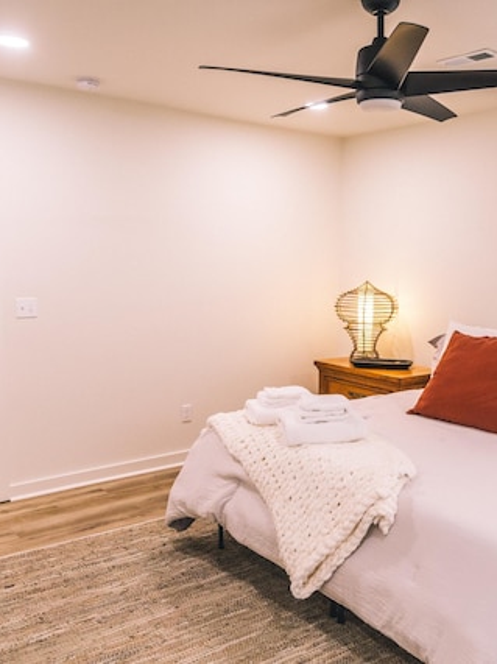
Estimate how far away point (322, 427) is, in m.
2.664
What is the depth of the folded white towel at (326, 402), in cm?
276.0
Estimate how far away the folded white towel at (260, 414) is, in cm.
293.8
